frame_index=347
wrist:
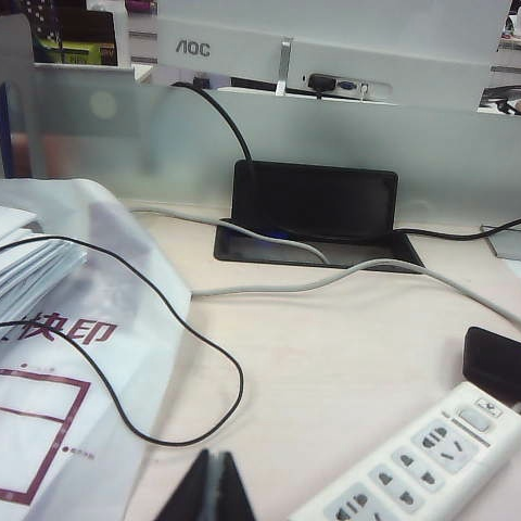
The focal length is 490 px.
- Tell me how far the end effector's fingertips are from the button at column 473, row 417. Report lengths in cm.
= 32.4
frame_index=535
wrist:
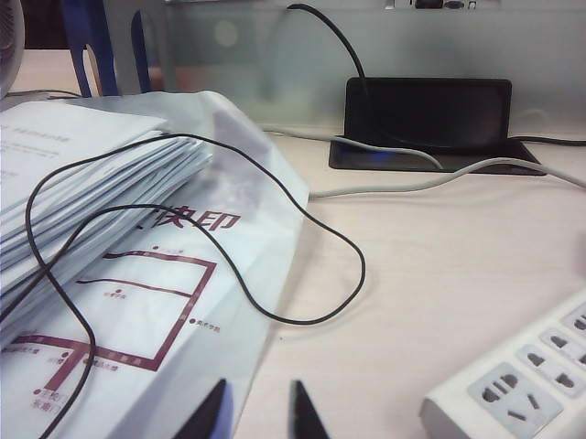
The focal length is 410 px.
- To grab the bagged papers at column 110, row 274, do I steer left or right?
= left
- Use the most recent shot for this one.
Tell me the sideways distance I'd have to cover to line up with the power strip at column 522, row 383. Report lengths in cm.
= 12.5 right
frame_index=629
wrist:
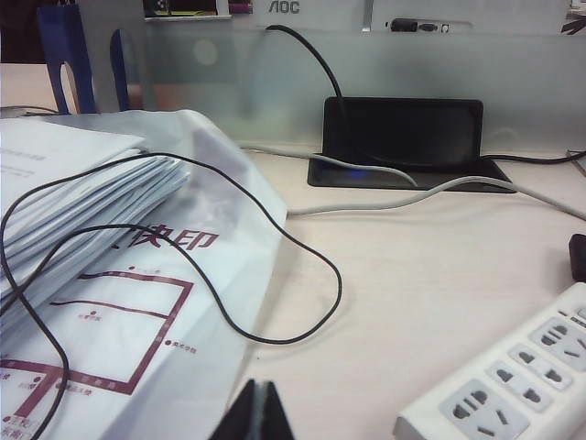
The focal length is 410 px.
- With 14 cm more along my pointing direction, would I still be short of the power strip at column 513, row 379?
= No
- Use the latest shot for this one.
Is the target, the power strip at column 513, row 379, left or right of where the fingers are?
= right
